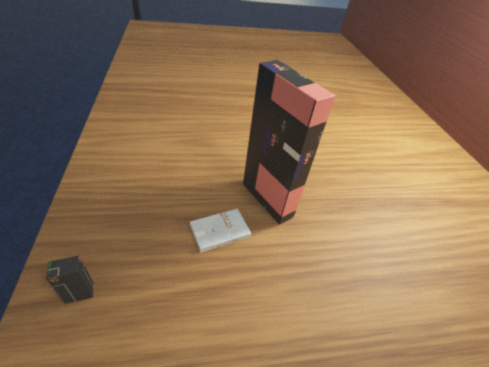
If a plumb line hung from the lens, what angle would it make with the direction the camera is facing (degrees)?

46

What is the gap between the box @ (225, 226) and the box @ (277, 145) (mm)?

39

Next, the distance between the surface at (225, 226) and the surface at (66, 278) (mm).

188

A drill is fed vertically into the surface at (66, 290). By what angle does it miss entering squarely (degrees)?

90

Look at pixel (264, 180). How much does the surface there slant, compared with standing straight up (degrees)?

0

